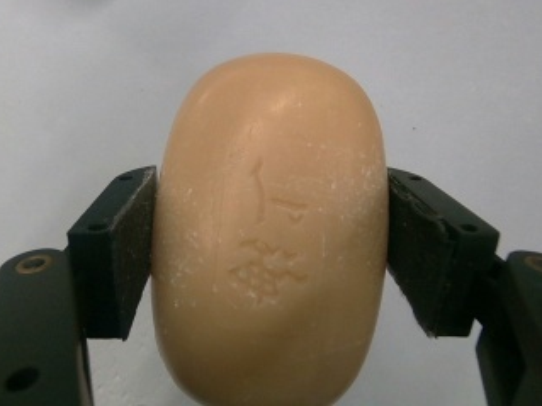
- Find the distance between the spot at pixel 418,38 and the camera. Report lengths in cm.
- About 20.7 cm
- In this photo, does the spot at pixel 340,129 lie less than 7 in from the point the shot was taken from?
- Yes
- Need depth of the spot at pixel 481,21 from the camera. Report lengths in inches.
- About 8.3 in
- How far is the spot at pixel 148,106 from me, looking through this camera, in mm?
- About 194 mm
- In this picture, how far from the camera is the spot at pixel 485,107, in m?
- About 0.200 m
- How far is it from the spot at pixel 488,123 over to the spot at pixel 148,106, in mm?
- About 178 mm
